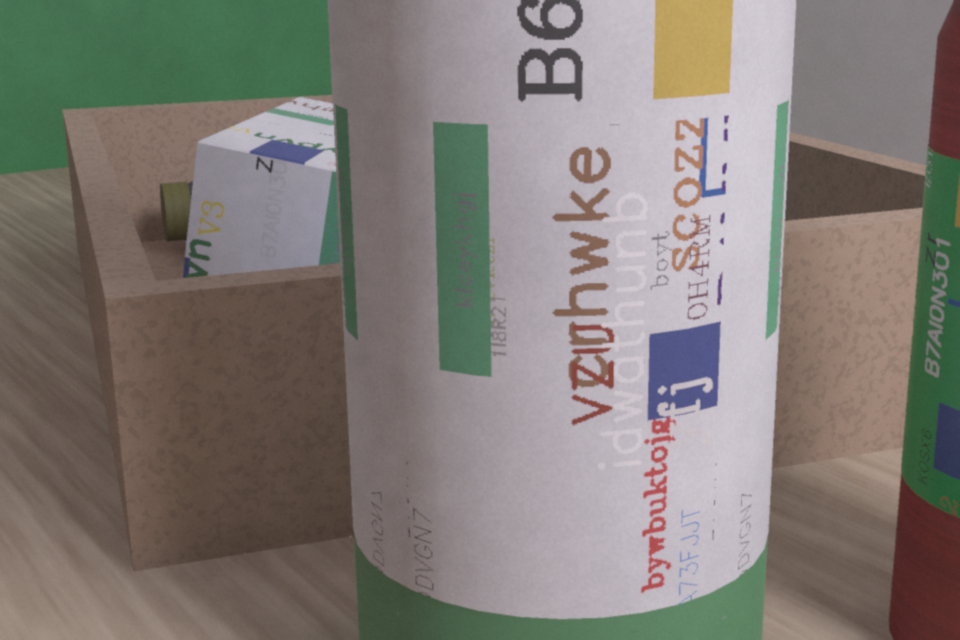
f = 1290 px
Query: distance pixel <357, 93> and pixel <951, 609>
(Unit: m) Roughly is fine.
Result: 0.17 meters
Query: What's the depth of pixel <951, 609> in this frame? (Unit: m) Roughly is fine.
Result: 0.28 meters
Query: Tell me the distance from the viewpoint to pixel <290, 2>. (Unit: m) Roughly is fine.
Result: 1.02 meters
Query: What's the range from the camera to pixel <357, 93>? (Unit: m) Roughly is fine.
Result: 0.23 meters
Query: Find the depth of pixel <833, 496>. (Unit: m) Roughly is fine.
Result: 0.38 meters
